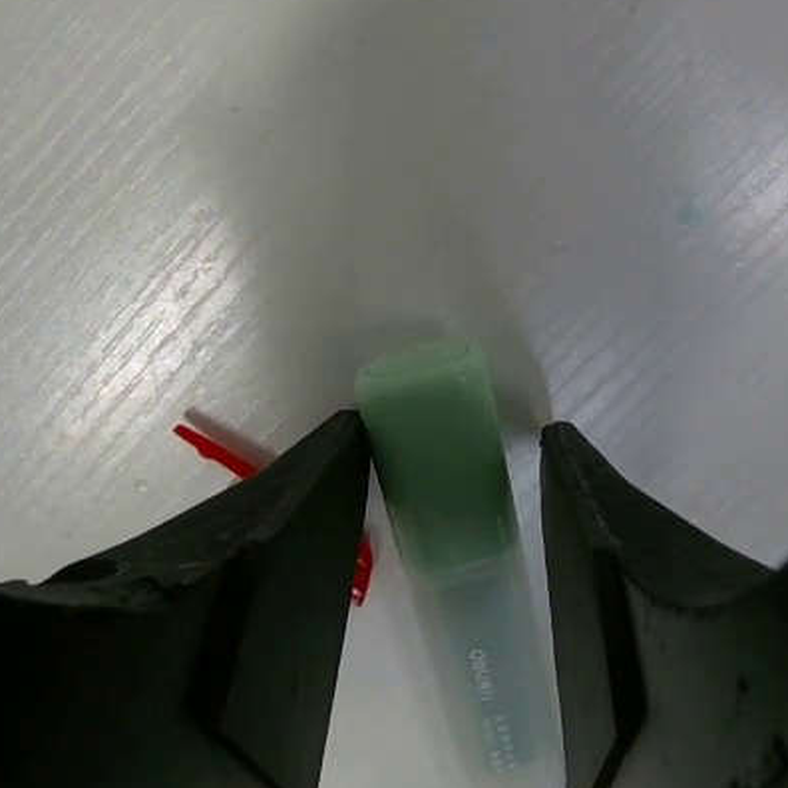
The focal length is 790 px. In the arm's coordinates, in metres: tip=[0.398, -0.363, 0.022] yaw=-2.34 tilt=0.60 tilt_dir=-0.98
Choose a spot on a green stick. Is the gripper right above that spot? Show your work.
Green stick: at (444, 496)
Where the gripper would land: (449, 430)
Offset right in the picture ~ -0.002 m
Offset up in the picture ~ -0.007 m
Picture right, in the arm's axes = (cos(yaw), sin(yaw)) = (cos(-2.34), sin(-2.34)) = (-0.696, -0.718)
Picture up, in the arm's axes = (-sin(yaw), cos(yaw)) = (0.718, -0.696)
Move = offset right * picture right + offset up * picture up = -0.002 * (-0.696, -0.718) + (-0.007) * (0.718, -0.696) = (-0.004, 0.006) m
Goal = tip + move = (0.398, -0.363) + (-0.004, 0.006) = (0.394, -0.357) m
Distance to move = sqrt((-0.004)**2 + 0.006**2) = 0.007 m
Lined up (within 0.02 m)? 0.007 < 0.02, so yes
